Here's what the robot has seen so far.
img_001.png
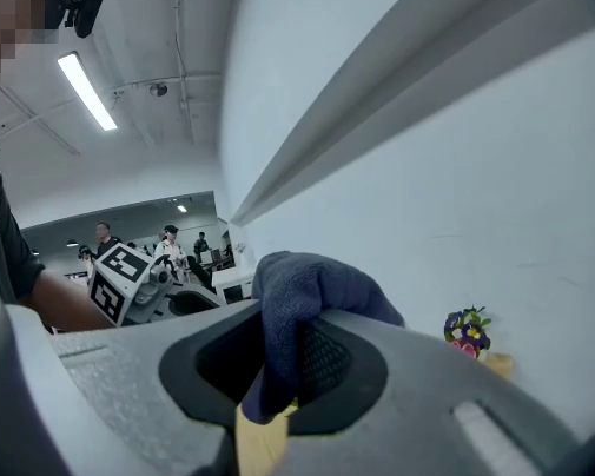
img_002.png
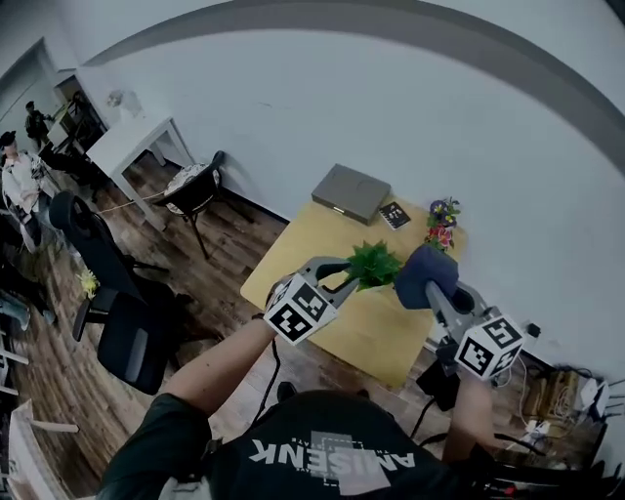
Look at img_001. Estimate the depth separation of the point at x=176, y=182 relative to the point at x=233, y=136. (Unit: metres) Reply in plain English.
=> Approximately 1.2 meters.
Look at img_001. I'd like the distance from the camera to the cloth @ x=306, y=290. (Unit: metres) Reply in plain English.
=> Its depth is about 0.1 meters.
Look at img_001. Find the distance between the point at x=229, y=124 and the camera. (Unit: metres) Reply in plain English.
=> The point at x=229, y=124 sits about 1.4 meters away.
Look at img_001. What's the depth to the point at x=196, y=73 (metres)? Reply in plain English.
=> 1.3 meters or so.
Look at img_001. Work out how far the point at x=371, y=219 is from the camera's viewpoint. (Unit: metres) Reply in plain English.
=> Somewhere near 0.6 meters.
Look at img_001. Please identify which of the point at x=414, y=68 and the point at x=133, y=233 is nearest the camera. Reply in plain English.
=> The point at x=414, y=68 is closer to the camera.
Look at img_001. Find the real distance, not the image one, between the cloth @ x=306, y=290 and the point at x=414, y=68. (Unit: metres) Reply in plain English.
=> Best guess: 0.5 meters.
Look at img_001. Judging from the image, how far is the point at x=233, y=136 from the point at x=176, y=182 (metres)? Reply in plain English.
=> I get 1.9 meters.
